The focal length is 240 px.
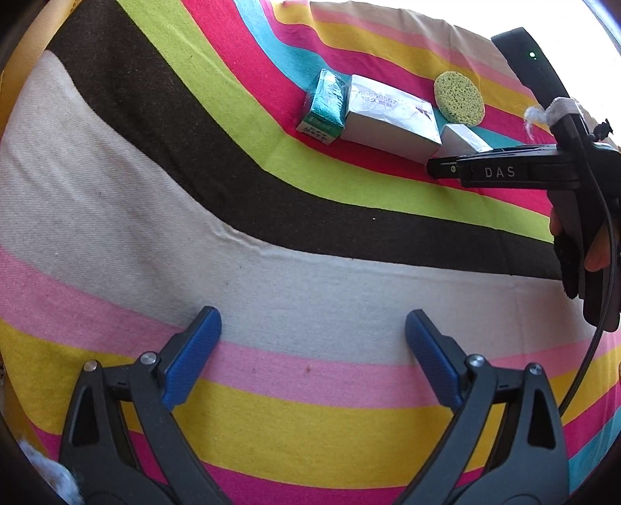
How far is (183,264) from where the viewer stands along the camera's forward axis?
0.359 ft

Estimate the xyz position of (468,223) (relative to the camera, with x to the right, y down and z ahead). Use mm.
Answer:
(118, -18, 156)

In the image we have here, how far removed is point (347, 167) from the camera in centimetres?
16.7

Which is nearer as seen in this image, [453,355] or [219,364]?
[453,355]

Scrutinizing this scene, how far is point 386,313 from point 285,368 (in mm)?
57

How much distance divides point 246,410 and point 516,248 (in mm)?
219

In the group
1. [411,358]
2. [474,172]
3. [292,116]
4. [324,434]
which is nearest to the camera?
[324,434]

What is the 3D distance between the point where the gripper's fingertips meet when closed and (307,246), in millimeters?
36

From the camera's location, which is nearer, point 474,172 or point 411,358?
point 411,358

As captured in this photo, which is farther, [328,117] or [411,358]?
[328,117]

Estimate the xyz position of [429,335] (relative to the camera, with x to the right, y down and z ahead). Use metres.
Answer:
(0.049, 0.037, 0.089)

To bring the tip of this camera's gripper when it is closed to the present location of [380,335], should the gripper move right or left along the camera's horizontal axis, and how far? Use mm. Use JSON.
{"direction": "right", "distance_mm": 33}

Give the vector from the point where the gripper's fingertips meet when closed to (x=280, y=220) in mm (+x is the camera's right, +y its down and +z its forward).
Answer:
(-20, -50, 8)

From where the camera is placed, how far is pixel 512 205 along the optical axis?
17.2cm

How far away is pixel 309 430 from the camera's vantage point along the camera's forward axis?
0.083m

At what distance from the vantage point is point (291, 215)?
142mm

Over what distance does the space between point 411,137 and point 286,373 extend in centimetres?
18.0

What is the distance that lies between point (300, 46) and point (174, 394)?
29.2 cm

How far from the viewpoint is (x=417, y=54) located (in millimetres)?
213

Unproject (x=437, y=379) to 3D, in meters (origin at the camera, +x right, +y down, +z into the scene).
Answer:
(0.048, 0.051, 0.074)

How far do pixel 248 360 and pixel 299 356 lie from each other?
0.078 feet

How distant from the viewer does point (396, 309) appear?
0.388 ft

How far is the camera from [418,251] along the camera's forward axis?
139mm

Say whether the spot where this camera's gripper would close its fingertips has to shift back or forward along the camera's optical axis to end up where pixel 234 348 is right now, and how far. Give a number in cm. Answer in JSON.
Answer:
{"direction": "back", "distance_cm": 2.8}

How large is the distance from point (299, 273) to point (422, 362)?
3.00 inches

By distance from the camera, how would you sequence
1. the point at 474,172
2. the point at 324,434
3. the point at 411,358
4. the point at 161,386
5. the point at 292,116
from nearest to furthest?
1. the point at 161,386
2. the point at 324,434
3. the point at 411,358
4. the point at 474,172
5. the point at 292,116

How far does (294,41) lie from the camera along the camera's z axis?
18.0 cm
